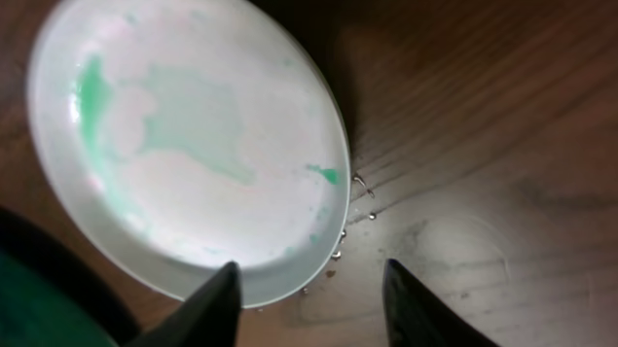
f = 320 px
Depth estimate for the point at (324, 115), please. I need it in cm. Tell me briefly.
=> Measured from the camera, the point at (324, 115) is 16.3 cm away.
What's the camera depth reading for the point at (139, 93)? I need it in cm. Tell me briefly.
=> The distance from the camera to the point at (139, 93) is 18.1 cm.
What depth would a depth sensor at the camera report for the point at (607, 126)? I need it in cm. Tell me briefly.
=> The z-distance from the camera to the point at (607, 126) is 14.6 cm.
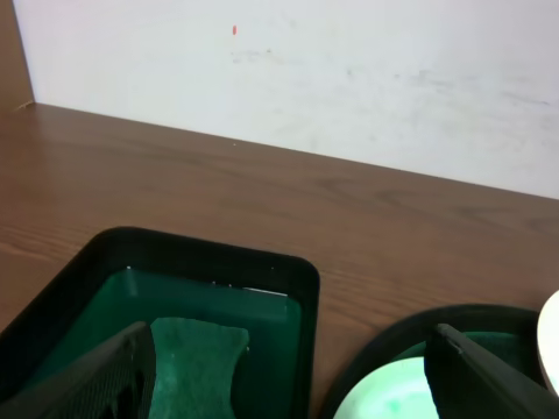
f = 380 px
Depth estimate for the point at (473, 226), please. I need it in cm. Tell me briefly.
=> Measured from the camera, the point at (473, 226) is 47.2 cm away.
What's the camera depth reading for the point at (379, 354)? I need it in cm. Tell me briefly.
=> The distance from the camera to the point at (379, 354) is 27.2 cm.
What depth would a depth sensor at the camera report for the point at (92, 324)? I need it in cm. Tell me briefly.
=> The z-distance from the camera to the point at (92, 324) is 28.8 cm.
